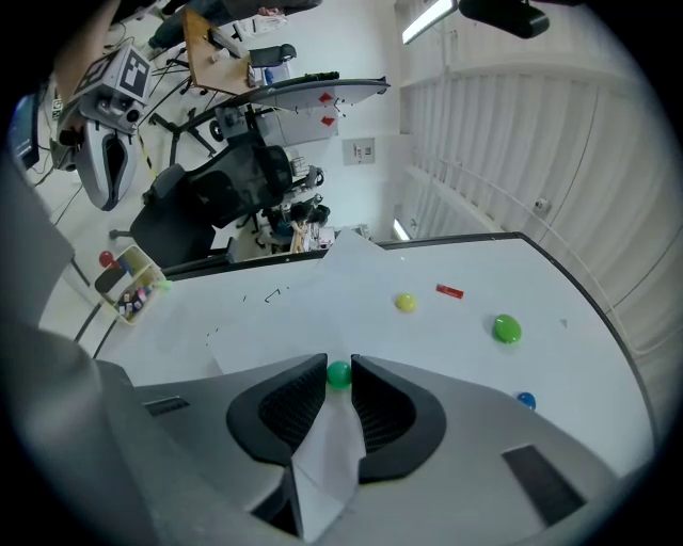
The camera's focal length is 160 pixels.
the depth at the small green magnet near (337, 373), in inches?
The small green magnet near (337, 373) sits about 3.7 in away.
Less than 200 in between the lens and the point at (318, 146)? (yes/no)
Yes
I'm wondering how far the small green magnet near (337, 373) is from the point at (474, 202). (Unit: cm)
Straight line: 242.3 cm.
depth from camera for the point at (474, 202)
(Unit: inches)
62.2 in from the camera.
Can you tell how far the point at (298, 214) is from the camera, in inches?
Somewhere near 85.3 in.
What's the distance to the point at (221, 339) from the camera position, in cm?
Estimated at 13.6 cm.
